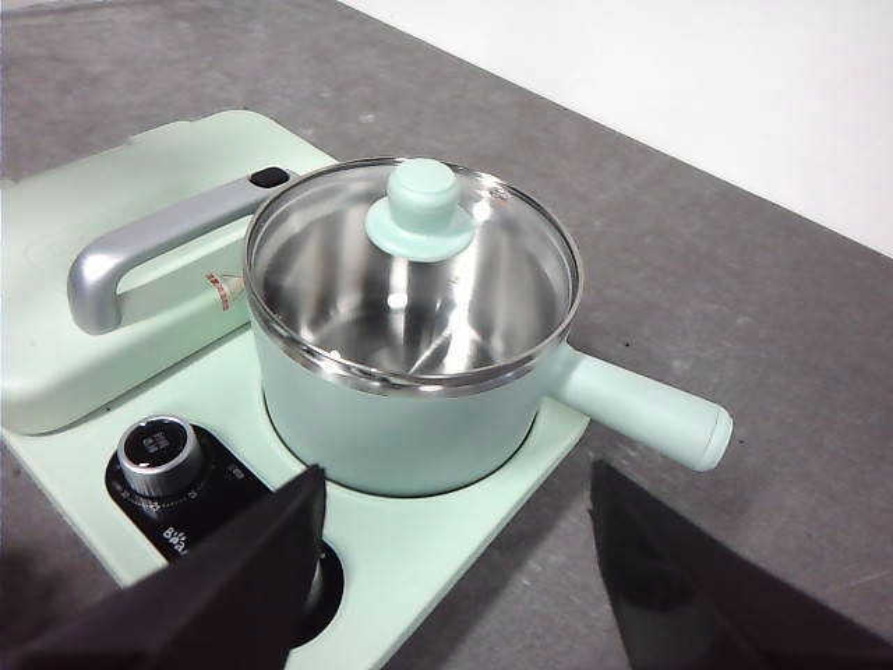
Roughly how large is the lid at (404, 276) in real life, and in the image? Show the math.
True size ~ 15.2 cm
Endpoints: (246, 271), (580, 282)
Size in pixels = sqrt((580 - 246)**2 + (282 - 271)**2) = 334 px
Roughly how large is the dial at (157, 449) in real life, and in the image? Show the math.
True size ~ 3.8 cm
Endpoints: (145, 418), (175, 493)
Size in pixels = sqrt((175 - 145)**2 + (493 - 418)**2) = 81 px
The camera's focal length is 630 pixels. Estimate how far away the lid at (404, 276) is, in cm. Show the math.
Depth = focal length * true size / size in pixels = 630 * 15.2 / 334 = 28.7 cm
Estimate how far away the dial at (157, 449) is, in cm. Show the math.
Depth = focal length * true size / size in pixels = 630 * 3.8 / 81 = 29.6 cm
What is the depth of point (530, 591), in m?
0.338
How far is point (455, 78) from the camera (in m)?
0.762
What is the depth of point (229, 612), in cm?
8.1
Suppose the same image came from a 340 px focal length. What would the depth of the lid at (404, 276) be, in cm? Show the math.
Depth = focal length * true size / size in pixels = 340 * 15.2 / 334 = 15.5 cm
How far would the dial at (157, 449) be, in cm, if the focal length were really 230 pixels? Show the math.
Depth = focal length * true size / size in pixels = 230 * 3.8 / 81 = 10.8 cm
